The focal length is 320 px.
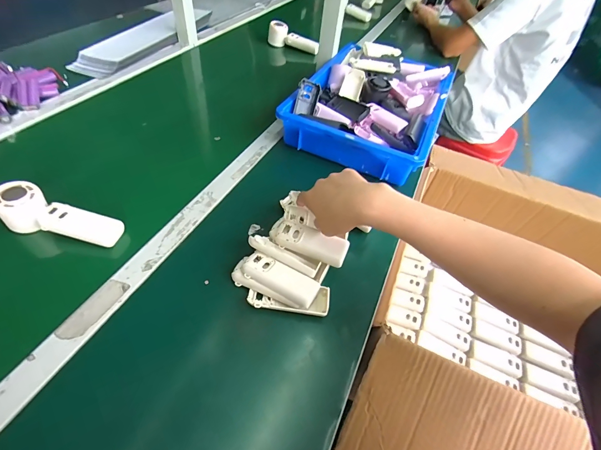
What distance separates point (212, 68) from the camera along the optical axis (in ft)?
4.983

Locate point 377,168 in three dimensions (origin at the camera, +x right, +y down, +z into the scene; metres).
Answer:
(0.145, -0.107, 0.596)

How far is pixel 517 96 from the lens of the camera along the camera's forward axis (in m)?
1.076

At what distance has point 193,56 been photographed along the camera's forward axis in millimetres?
968

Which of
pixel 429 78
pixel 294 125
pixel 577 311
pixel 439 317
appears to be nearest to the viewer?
pixel 577 311

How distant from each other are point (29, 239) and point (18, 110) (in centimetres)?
35.6

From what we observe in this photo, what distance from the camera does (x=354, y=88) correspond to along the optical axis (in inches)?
27.73

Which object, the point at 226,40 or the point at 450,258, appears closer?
the point at 450,258

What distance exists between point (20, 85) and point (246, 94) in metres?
1.061

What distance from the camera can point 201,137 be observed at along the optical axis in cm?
114.2

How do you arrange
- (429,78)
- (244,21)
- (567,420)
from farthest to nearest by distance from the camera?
(244,21) > (429,78) > (567,420)

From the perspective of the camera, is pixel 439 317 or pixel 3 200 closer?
pixel 3 200

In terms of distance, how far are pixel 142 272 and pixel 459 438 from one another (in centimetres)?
46.4

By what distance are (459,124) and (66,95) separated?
126.1 centimetres

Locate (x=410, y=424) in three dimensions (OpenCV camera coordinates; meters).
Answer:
(0.141, 0.256, 0.408)

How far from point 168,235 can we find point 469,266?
40.6cm

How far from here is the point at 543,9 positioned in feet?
3.077

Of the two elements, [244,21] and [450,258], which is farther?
[244,21]

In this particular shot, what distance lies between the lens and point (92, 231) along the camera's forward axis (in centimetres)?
46.0

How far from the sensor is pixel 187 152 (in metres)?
1.146

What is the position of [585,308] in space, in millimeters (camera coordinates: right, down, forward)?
(251, 74, 280)

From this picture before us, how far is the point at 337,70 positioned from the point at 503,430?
2.360ft

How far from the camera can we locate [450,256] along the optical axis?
0.330 m
